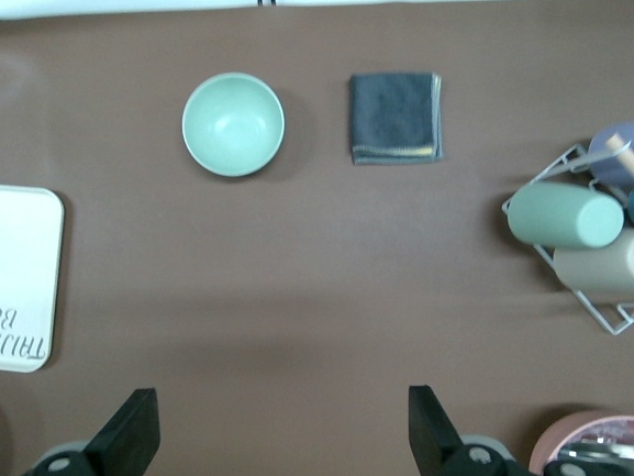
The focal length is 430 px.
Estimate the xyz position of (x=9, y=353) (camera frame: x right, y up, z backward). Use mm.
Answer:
(-450, -169, -611)

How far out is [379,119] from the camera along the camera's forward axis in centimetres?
58.5

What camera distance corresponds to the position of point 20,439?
0.610 meters

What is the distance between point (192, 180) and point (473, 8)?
46.6 centimetres

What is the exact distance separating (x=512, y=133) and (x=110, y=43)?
0.596m

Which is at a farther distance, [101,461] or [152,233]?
[152,233]

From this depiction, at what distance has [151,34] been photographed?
61.9cm

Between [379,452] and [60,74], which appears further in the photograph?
[60,74]

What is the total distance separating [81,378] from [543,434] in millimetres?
634

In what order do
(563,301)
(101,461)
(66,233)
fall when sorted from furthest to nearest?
(66,233), (563,301), (101,461)

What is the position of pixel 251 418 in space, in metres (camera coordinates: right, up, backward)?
(-0.093, -0.253, -0.594)

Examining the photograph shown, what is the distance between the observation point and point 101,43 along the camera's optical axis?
2.042ft

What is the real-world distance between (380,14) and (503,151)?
0.260m

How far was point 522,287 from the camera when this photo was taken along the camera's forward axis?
1.908 ft

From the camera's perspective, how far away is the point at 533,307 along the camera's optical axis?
58.0cm

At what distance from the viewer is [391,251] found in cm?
59.2

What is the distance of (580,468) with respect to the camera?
95mm

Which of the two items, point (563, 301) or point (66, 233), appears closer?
point (563, 301)

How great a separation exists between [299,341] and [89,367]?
0.308 meters

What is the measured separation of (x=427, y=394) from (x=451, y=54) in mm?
572

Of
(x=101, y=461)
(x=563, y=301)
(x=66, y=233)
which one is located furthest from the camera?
(x=66, y=233)

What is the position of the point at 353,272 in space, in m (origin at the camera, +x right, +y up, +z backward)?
(0.050, -0.047, -0.594)

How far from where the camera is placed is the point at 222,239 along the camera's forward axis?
0.604 m
